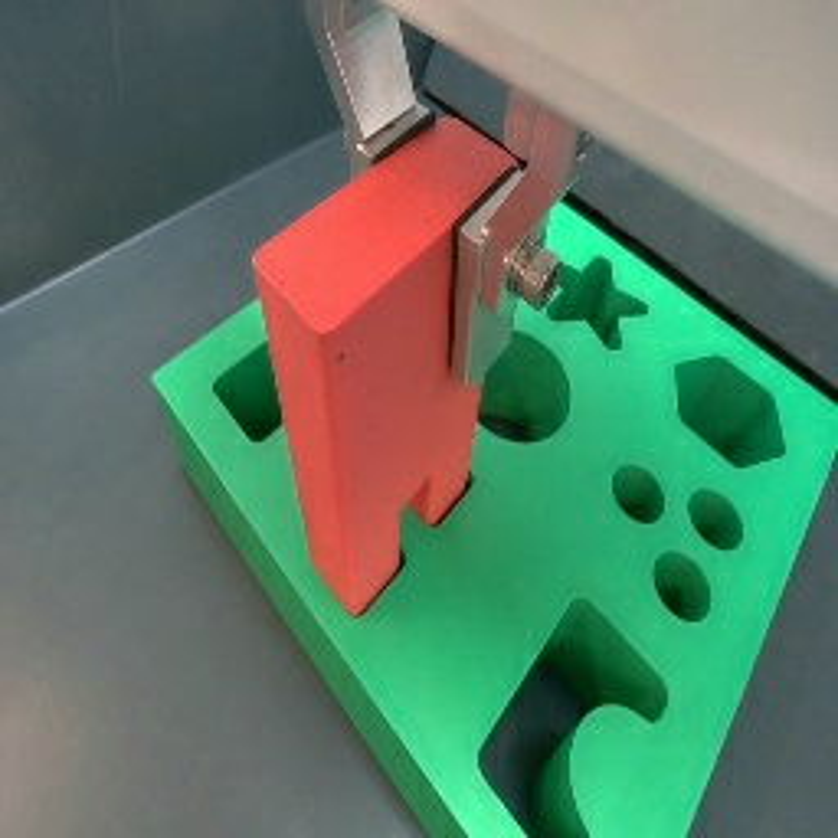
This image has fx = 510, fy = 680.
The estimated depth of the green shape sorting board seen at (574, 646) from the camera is 20 centimetres.
